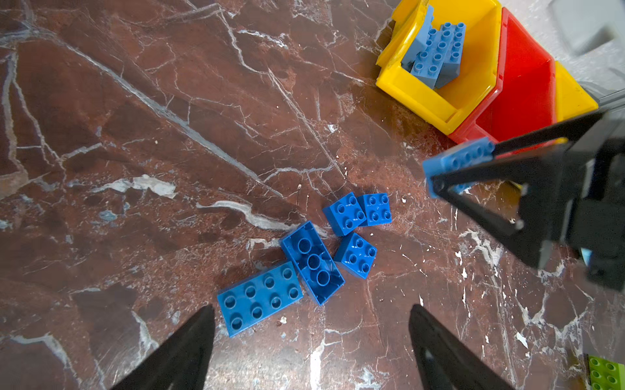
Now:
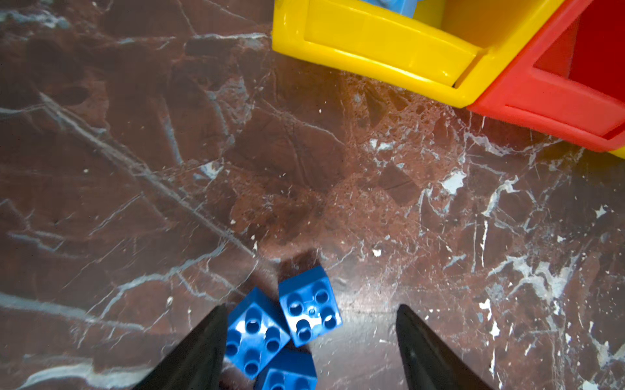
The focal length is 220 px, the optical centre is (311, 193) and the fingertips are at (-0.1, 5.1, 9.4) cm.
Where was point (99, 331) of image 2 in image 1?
[260, 189]
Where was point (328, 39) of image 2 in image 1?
[401, 87]
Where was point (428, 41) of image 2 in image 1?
[438, 99]
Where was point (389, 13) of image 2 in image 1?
[426, 85]
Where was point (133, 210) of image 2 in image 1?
[293, 133]
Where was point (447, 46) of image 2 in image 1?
[444, 104]
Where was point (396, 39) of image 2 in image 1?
[426, 95]
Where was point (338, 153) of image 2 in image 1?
[388, 143]
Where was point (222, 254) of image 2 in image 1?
[329, 171]
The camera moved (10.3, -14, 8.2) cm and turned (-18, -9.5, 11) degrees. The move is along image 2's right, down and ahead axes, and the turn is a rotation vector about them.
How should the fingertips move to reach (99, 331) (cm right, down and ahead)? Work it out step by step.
In image 1: (260, 189)
Lens distortion: small
Without the rotation = (260, 189) rotated by (18, 9.5, -11) degrees = (289, 125)
Disparity in y = 125 - 331 = -206 px
Pixels from centre = 125 - 193 = -68 px
Depth = (focal length · move down - pixels from centre · move ahead) / disparity = (220 · (-14) - (-68) · 8.2) / (-206) = (-3080 - (-557.6)) / (-206) = -2522.4 / (-206) = 12.2 cm
Right of the camera ≈ -11.8 cm
Down from the camera ≈ 7.2 cm
From the fingertips = (right, down, depth) - fingertips = (-11.8, 7.2, 12.2) - (-0.1, 5.1, 9.4) = (-11.7, 2.1, 2.8) cm
Would closing now pinch that exact spot? no
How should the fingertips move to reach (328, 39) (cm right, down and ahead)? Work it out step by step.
In image 1: (401, 87)
Lens distortion: small
Without the rotation = (401, 87) rotated by (18, 9.5, -11) degrees = (441, -63)
Disparity in x = 441 - 328 = 113 px
Pixels from centre = 441 - 311 = 130 px
Depth = (focal length · move right - pixels from centre · move ahead) / disparity = (220 · 10.3 - 130 · 8.2) / 113 = (2266 - 1066) / 113 = 1200 / 113 = 10.6 cm
Right of the camera ≈ 0.8 cm
Down from the camera ≈ -7.0 cm
From the fingertips = (right, down, depth) - fingertips = (0.8, -7.0, 10.6) - (-0.1, 5.1, 9.4) = (0.9, -12.1, 1.2) cm
Would closing now pinch that exact spot? no
